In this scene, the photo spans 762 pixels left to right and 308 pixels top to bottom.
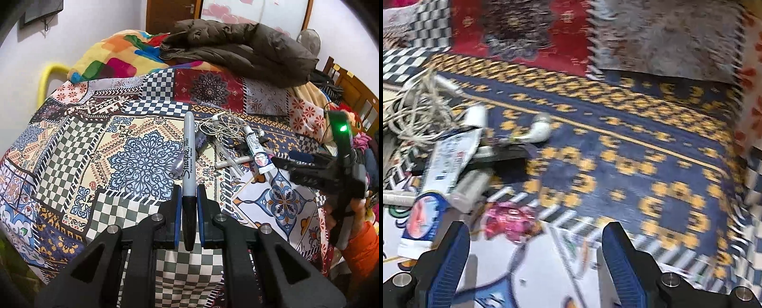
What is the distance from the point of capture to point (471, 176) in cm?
13.8

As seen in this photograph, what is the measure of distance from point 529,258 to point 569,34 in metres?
0.229

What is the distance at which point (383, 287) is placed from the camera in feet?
0.194

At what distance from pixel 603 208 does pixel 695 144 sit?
0.080m

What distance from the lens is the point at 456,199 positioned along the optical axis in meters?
0.119

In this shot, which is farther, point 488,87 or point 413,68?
point 413,68

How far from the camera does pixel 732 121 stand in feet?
0.695

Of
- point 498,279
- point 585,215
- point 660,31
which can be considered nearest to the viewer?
point 498,279

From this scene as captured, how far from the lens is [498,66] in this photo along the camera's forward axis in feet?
0.713

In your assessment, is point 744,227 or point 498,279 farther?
point 744,227

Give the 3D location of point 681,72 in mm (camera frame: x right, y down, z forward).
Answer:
(108, -78, 234)

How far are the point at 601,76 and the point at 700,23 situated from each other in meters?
0.120

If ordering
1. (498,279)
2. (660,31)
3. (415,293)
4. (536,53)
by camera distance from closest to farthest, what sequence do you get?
1. (415,293)
2. (498,279)
3. (660,31)
4. (536,53)

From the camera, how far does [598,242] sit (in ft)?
0.438

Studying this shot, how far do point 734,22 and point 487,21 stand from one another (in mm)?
287

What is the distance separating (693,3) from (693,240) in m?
0.216

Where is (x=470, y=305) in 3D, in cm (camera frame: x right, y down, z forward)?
(-5.0, 7.9, 11.3)

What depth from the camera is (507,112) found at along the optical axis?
186 mm

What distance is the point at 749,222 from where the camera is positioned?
0.614 ft

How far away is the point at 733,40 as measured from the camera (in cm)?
20.8

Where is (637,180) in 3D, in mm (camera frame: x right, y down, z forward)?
(39, 15, 154)

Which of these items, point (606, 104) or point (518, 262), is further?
point (606, 104)

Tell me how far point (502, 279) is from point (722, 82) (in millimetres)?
247
